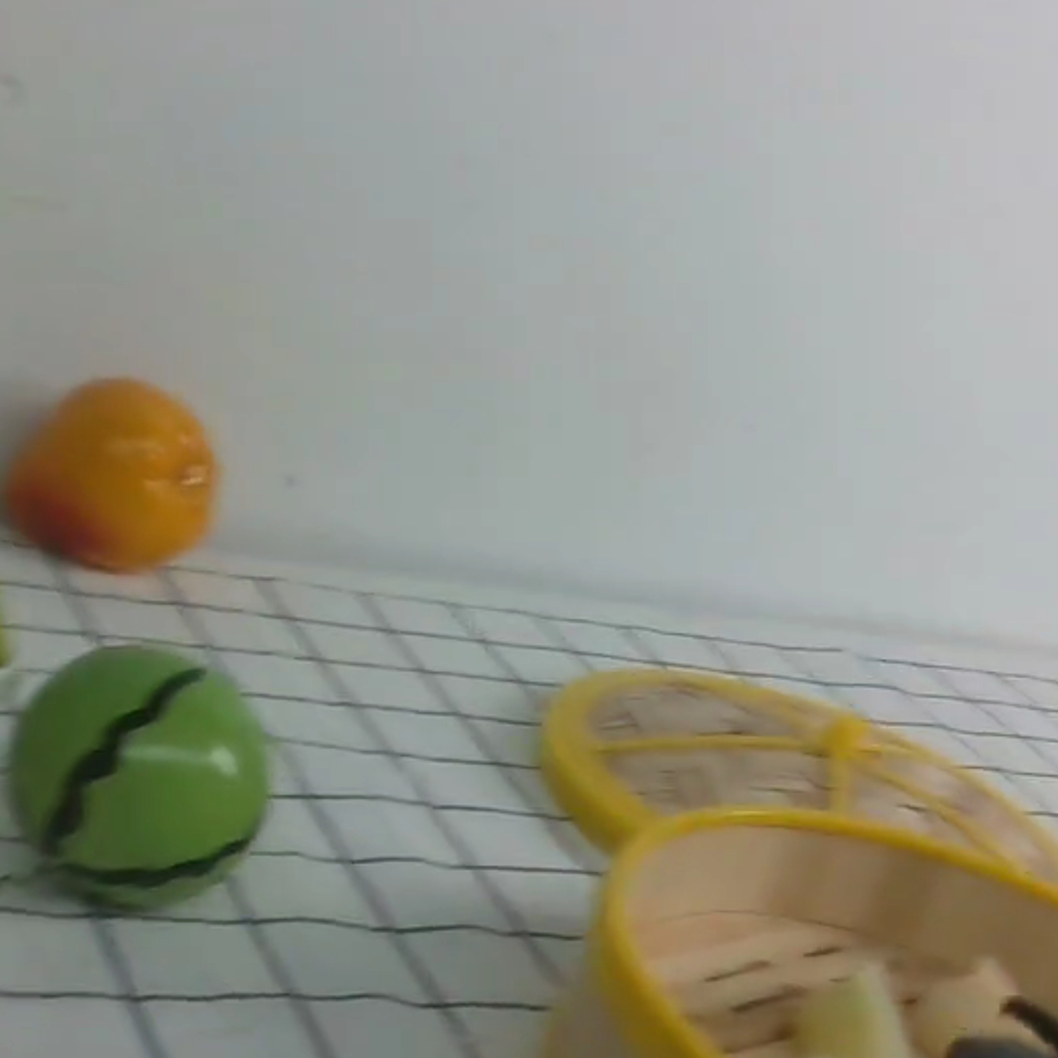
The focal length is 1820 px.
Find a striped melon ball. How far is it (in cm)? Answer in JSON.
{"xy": [142, 765], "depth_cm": 49.8}
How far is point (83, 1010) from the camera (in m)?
0.48
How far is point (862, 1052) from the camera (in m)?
0.49
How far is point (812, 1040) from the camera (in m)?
0.51
